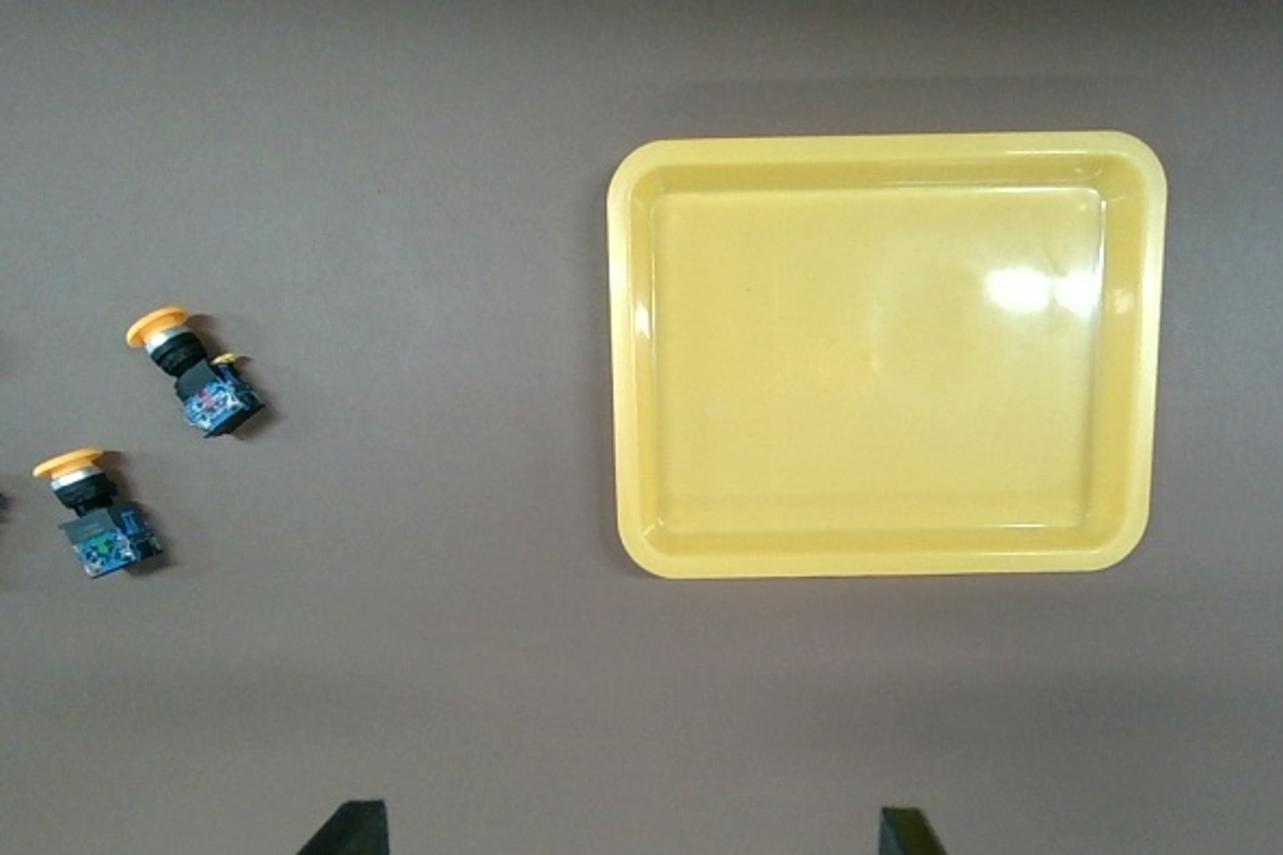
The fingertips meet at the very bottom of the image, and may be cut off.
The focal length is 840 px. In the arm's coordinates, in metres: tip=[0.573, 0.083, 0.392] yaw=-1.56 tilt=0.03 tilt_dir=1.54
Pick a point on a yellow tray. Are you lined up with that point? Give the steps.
Yellow tray: pixel (886, 340)
Spot straight below the gripper: (691, 546)
Gap right in the picture ~ 0.126 m
Gap up in the picture ~ 0.132 m
Picture right, in the arm's axes = (cos(yaw), sin(yaw)) = (cos(-1.56), sin(-1.56)) = (0.011, -1.000)
Picture up, in the arm's axes = (-sin(yaw), cos(yaw)) = (1.000, 0.011)
Move = gap right * picture right + gap up * picture up = 0.126 * (0.011, -1.000) + 0.132 * (1.000, 0.011) = (0.133, -0.125) m
Target = tip + move = (0.573, 0.083) + (0.133, -0.125) = (0.706, -0.042) m
Distance to move = sqrt(0.133**2 + (-0.125)**2) = 0.183 m
Lined up (within 0.02 m)? 0.183 >= 0.02, so no
